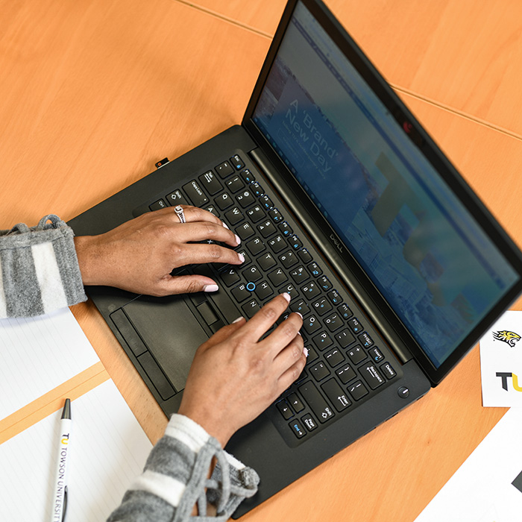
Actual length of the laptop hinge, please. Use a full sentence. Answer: Taking its longest dimension, the laptop hinge measures about 26.7 cm.
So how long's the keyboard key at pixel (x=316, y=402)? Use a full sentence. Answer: A ruler laid along the keyboard key at pixel (x=316, y=402) would read about 4.1 cm.
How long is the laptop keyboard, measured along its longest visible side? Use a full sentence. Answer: Measured along its longest side, the laptop keyboard is about 28.0 cm.
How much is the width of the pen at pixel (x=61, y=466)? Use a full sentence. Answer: The pen at pixel (x=61, y=466) is approximately 1.0 cm in width.
